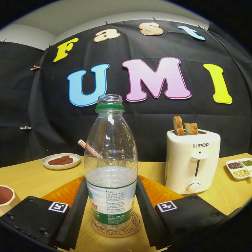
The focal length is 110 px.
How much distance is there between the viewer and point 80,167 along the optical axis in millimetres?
428

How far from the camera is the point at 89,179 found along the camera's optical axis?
99 mm

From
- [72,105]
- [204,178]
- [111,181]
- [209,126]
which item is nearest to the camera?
[111,181]

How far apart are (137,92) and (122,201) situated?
1.828 ft

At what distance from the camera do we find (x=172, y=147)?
0.222 meters

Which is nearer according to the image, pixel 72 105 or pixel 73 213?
pixel 73 213

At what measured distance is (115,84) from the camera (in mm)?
603

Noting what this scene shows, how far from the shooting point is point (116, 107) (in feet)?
0.365

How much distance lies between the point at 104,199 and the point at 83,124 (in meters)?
0.632

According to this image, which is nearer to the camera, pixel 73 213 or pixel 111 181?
pixel 73 213

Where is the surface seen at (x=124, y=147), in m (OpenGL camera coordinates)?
(-0.002, -0.023, -0.105)

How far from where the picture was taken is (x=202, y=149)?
0.601 feet

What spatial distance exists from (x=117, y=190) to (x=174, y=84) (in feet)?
1.938

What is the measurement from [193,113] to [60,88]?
2.988 ft

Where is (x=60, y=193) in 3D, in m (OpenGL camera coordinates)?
(-0.062, -0.076, -0.079)

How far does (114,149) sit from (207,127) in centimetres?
56.4

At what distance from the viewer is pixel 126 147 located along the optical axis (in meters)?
0.106

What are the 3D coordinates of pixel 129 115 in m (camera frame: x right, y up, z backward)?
(0.019, 0.058, -0.579)

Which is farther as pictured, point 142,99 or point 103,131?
point 142,99

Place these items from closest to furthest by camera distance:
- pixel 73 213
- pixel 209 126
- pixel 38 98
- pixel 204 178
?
pixel 73 213 → pixel 204 178 → pixel 209 126 → pixel 38 98

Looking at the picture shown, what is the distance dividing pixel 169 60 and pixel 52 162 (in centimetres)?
88.4

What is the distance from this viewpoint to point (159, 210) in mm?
58

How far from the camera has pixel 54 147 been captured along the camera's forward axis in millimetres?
756
